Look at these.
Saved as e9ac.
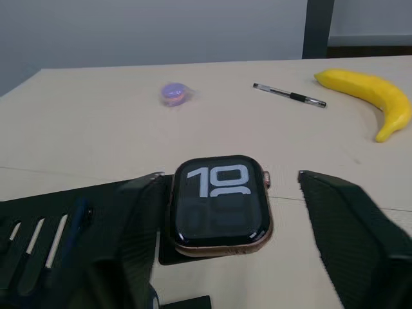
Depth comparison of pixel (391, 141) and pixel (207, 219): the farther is pixel (391, 141).
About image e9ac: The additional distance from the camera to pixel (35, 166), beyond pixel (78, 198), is 30.2 centimeters.
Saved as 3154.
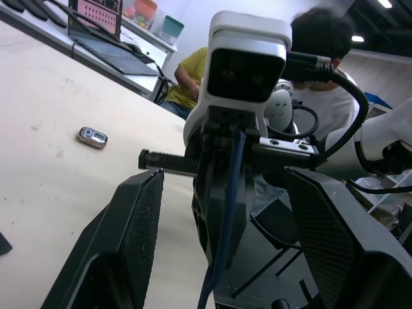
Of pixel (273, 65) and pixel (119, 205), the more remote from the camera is pixel (273, 65).
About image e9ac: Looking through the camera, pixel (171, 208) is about 9.5 centimeters away.
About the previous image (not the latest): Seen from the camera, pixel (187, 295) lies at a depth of 22.5 centimeters.
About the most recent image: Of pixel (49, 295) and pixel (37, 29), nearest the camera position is pixel (49, 295).
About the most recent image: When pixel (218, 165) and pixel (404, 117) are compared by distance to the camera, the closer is pixel (218, 165).
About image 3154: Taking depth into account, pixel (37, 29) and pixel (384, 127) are 94.0 centimeters apart.
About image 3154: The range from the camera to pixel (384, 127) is 24.3 centimeters.
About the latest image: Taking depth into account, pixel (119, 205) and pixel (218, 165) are 8.4 centimeters apart.
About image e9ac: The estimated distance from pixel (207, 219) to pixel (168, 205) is 1.9 centimeters.
